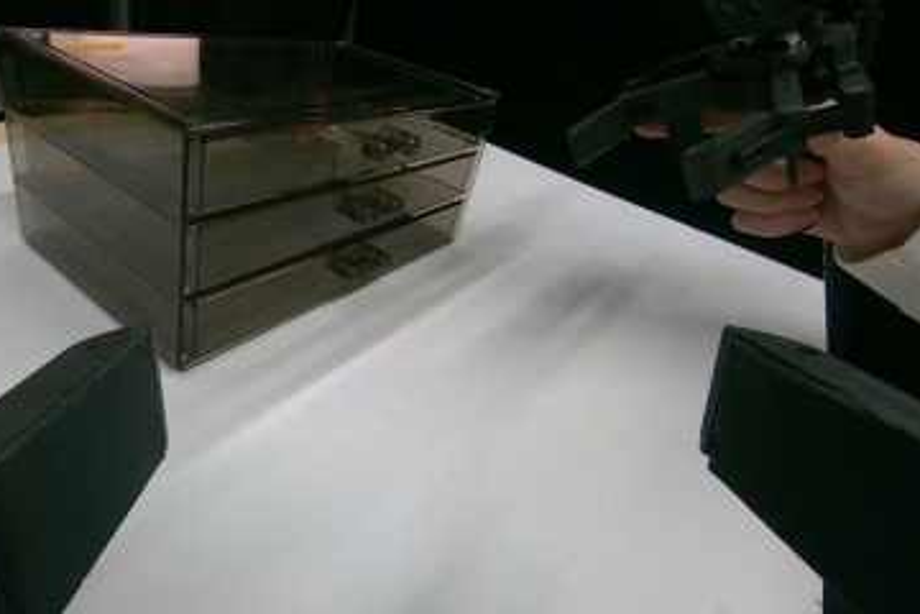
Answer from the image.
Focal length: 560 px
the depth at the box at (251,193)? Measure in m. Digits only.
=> 0.219
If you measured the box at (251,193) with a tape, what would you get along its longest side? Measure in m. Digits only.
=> 0.257
